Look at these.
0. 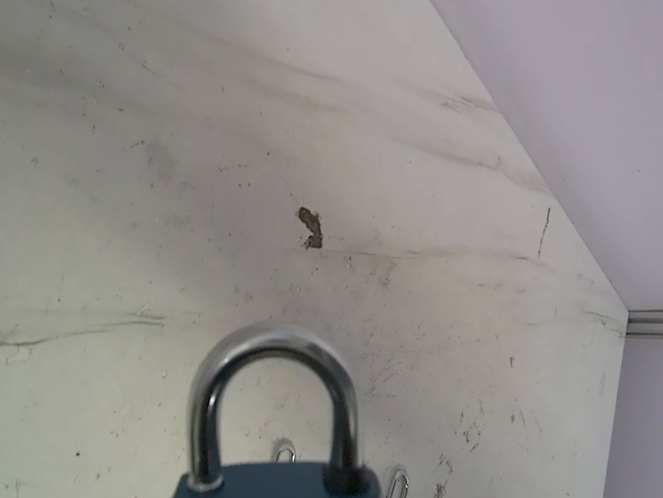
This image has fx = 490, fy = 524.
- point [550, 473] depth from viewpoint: 0.582 m
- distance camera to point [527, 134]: 0.617 m
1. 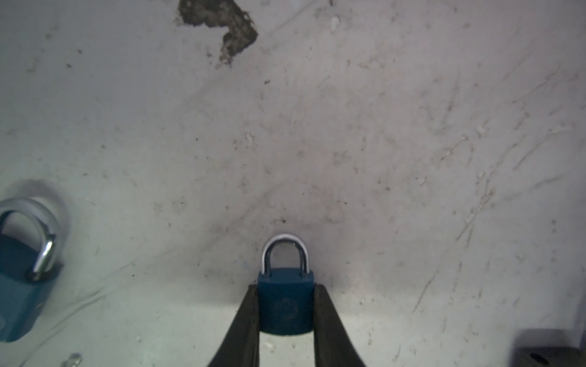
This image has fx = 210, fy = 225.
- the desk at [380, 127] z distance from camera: 0.086 m
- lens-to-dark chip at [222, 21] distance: 0.081 m
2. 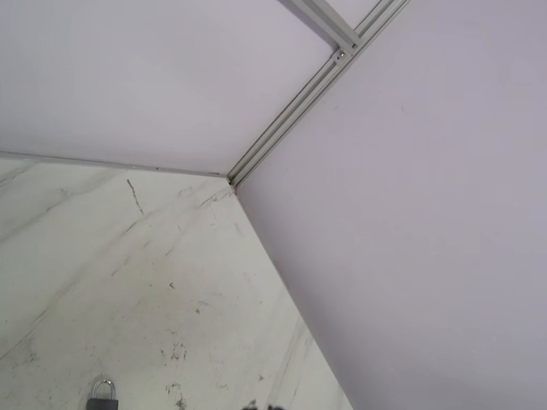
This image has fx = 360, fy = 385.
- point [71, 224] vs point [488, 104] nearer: Point [71, 224]
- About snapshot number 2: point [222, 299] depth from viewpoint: 0.614 m
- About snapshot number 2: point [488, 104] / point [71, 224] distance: 0.687 m
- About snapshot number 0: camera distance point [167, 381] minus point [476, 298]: -0.234 m
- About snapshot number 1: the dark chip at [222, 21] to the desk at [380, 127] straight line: 0.075 m
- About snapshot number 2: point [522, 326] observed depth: 0.606 m
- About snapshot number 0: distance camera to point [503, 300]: 0.544 m
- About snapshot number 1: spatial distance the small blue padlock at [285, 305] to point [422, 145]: 0.085 m
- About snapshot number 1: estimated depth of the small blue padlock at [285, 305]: 0.086 m
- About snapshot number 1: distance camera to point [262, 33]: 0.081 m
